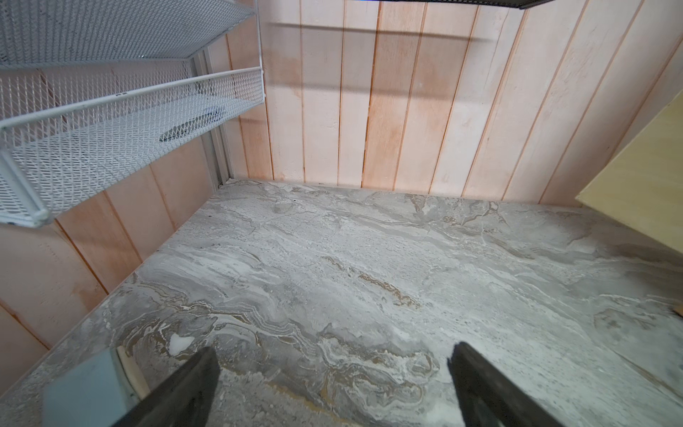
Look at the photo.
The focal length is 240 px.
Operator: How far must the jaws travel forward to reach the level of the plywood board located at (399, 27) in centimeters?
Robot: 36.5 centimeters
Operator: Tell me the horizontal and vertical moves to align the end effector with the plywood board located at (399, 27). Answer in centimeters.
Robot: 9.4 centimeters to the right / 16.3 centimeters up
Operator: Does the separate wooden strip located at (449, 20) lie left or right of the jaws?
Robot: right
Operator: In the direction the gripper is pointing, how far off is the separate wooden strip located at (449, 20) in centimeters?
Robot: 35.7 centimeters
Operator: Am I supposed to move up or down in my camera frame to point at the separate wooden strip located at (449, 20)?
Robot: up
